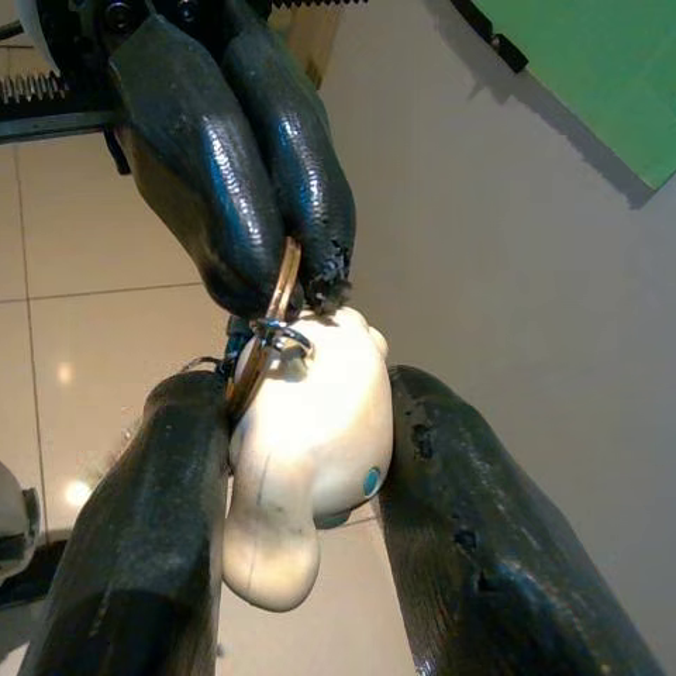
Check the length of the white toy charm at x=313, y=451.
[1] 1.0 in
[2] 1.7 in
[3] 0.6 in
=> [2]
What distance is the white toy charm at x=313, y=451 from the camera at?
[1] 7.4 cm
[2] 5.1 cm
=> [1]
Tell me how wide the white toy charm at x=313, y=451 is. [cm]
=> 2.1 cm
